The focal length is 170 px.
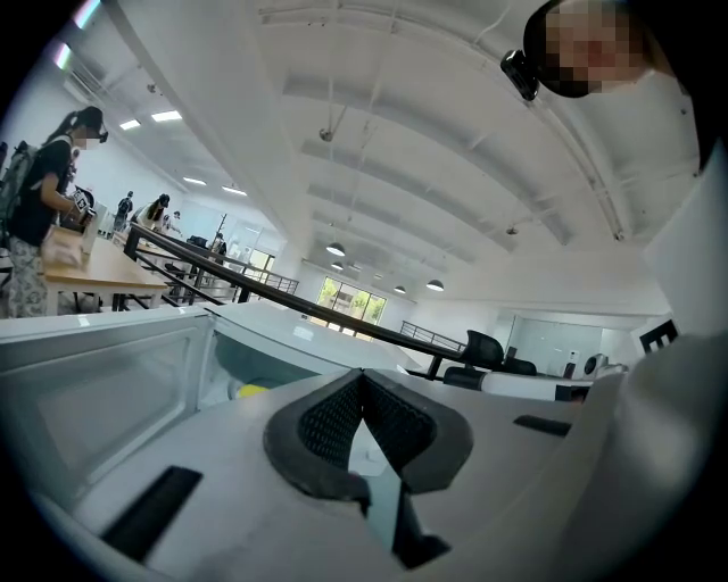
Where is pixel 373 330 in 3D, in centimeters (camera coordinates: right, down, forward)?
(6.4, 25.6, 104.8)

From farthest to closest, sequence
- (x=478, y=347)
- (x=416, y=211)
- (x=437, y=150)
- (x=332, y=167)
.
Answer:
1. (x=416, y=211)
2. (x=332, y=167)
3. (x=437, y=150)
4. (x=478, y=347)

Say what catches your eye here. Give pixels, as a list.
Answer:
- open door (104, 388)

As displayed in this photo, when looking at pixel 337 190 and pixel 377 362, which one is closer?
pixel 377 362

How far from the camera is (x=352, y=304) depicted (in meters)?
6.512

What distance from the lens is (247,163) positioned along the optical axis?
6.587 feet

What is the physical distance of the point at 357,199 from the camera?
14.179ft

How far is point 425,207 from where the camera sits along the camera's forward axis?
3648 mm

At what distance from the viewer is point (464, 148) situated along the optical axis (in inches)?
72.39

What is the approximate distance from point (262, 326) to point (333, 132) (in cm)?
253.5

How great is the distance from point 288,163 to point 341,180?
1.287 meters

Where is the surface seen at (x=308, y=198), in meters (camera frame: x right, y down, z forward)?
(-1.602, -2.684, 4.601)

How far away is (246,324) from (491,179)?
3631mm

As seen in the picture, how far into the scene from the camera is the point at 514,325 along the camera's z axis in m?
4.413

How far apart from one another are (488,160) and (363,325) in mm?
3004

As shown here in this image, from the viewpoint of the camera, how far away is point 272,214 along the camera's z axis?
11.188 feet

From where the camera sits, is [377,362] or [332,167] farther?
[332,167]

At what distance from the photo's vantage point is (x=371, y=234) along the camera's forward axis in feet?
18.841
